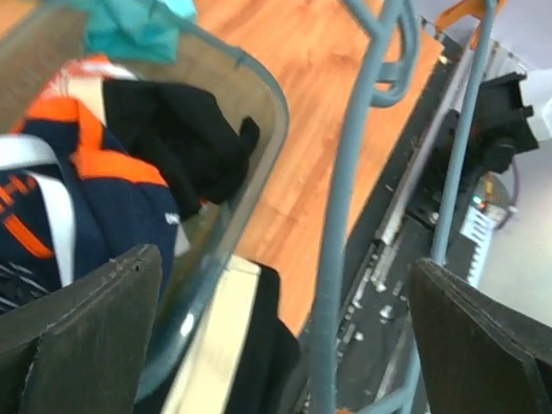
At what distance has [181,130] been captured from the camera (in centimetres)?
44.9

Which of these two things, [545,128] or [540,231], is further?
[540,231]

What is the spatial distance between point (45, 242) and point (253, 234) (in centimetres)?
21.8

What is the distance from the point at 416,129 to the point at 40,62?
0.458 meters

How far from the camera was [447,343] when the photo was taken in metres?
0.109

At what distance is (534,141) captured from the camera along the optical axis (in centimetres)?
55.2

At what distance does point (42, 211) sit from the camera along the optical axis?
14.48 inches

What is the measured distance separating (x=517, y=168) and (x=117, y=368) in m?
0.729

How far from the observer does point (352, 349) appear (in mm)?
523

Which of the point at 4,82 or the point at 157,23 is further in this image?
the point at 157,23

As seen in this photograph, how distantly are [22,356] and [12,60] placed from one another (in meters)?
0.447

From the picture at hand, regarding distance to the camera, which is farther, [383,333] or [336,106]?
[336,106]

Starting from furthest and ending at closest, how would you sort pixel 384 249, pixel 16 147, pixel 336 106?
pixel 336 106, pixel 384 249, pixel 16 147

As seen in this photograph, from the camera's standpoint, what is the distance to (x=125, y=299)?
118 millimetres

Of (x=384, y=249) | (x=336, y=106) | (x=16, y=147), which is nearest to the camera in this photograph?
(x=16, y=147)

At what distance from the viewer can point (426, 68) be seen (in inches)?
29.76

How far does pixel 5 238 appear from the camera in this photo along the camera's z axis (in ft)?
1.194

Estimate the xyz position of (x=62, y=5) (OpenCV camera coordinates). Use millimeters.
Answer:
(-198, -187, 479)

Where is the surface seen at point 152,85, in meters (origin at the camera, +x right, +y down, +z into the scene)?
(-0.102, -0.101, 0.430)

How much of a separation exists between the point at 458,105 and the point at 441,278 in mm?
677

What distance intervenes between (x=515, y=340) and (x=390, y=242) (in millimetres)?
521

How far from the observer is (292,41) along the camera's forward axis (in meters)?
0.673

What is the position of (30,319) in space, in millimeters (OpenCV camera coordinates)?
(-42, 19, 91)
